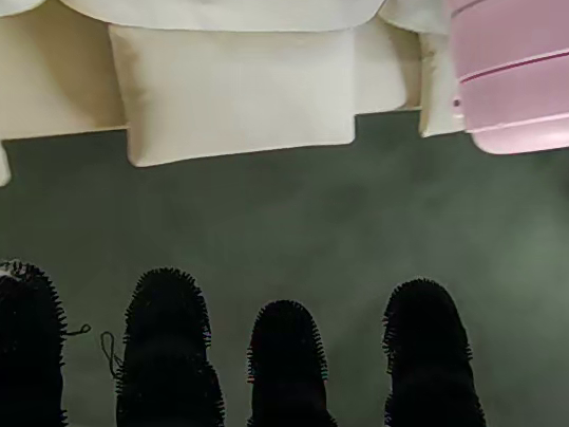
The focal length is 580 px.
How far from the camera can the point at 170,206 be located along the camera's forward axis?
620mm

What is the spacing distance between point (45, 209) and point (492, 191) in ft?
2.266

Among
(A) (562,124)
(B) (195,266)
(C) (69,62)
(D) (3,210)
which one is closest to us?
(A) (562,124)

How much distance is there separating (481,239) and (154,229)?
542 mm

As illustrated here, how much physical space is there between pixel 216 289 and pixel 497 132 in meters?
0.502

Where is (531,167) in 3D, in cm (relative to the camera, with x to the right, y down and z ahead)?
(44.1, -8.3, 101.5)

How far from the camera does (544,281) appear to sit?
1.002 m

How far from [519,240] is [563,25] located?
34.41 inches

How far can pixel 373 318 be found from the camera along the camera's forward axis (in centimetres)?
78.1

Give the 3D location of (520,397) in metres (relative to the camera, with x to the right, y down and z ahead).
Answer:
(0.381, 0.295, 0.935)

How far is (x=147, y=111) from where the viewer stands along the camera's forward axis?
1.978 ft

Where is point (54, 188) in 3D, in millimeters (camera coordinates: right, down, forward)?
(-214, -24, 543)

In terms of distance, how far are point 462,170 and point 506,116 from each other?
2.470 ft

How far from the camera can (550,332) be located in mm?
1001

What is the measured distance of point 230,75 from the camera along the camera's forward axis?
66.0 cm

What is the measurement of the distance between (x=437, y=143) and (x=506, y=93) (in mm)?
710

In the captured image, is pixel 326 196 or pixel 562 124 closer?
pixel 562 124

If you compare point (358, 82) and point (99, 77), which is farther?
point (358, 82)

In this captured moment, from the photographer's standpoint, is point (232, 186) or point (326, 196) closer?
point (232, 186)

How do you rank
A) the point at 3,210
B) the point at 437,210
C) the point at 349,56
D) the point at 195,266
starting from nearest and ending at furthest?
the point at 3,210 < the point at 195,266 < the point at 349,56 < the point at 437,210

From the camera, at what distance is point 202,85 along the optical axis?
640mm

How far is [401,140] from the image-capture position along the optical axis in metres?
0.820

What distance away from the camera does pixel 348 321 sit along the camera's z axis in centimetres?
75.6
